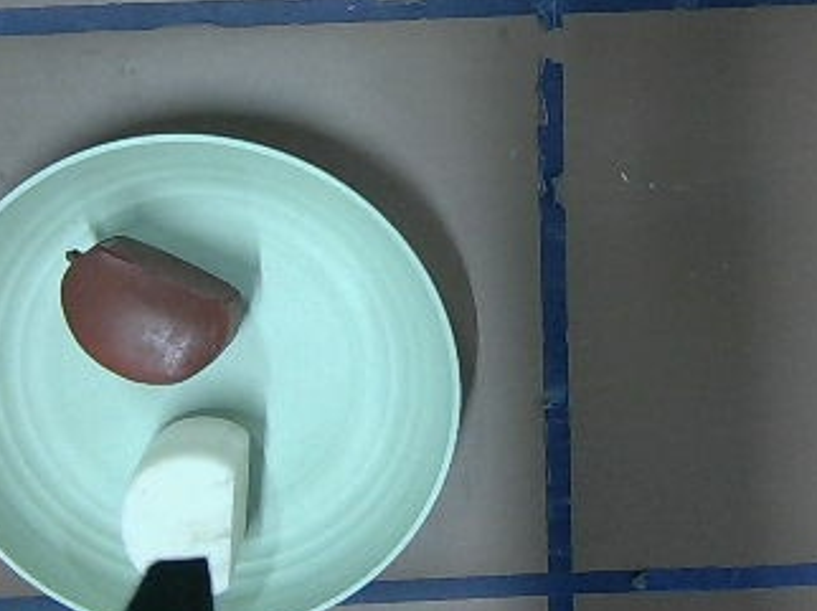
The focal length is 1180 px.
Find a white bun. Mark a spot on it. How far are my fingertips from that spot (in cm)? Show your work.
Where the fingertips would meet: at (565, 586), depth ~ 16.0 cm
White bun: at (189, 495), depth ~ 43.3 cm
Forward = object depth - fingertip depth = 43.3 - 16.0 = 27.3 cm
Right of the fingertips ~ -11.7 cm
Down from the fingertips ~ 6.5 cm
Straight-line distance = sqrt(forward**2 + right**2 + down**2) = sqrt(27.3**2 + (-11.7)**2 + 6.5**2) = 30.4 cm
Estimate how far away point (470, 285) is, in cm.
46.3
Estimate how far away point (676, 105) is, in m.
0.450
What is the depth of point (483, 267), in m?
0.462
